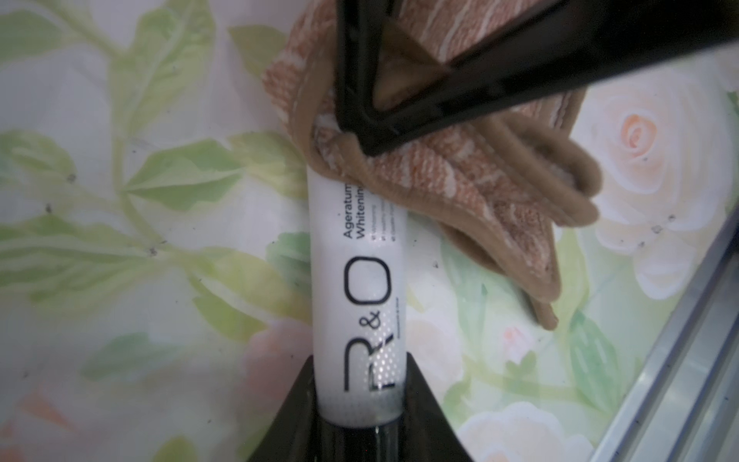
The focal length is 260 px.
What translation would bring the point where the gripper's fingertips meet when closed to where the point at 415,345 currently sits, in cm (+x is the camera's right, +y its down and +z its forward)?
(2.0, -0.6, 0.7)

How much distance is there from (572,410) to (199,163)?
184 mm

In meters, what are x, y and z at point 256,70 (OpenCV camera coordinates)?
(-0.040, -0.054, 0.097)

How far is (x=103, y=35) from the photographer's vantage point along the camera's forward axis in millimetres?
87

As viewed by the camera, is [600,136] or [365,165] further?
[600,136]

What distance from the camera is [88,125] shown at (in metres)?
0.084

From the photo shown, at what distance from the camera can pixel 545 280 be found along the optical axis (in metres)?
0.090

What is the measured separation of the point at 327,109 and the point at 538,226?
0.258ft

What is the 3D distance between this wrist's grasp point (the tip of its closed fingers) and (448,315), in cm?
4.0

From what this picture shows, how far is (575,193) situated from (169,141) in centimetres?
13.0

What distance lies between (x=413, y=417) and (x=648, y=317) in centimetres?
15.1

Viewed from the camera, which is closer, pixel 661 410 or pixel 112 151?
pixel 112 151

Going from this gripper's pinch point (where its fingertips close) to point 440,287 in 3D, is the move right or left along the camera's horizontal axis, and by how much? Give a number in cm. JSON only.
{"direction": "right", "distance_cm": 3.1}

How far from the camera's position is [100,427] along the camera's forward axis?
7.8cm

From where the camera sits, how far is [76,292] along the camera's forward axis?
79mm

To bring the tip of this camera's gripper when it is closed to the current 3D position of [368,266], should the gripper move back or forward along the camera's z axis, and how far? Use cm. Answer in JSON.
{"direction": "back", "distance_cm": 1.8}

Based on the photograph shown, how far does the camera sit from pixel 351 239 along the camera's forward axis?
7.9 centimetres

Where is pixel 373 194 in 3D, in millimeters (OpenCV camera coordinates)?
(3, -9, 81)

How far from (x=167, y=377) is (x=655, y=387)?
219mm

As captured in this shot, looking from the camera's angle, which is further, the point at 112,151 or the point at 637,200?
the point at 637,200

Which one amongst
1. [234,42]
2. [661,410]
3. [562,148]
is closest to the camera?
[562,148]

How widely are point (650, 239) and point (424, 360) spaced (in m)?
0.145

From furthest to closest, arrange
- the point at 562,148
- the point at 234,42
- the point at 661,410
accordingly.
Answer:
the point at 661,410 → the point at 234,42 → the point at 562,148

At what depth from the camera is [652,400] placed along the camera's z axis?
0.130m

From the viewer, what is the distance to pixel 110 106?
0.086m

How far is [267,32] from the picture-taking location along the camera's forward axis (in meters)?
0.099

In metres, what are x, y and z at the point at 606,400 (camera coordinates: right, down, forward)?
(0.116, 0.078, 0.123)
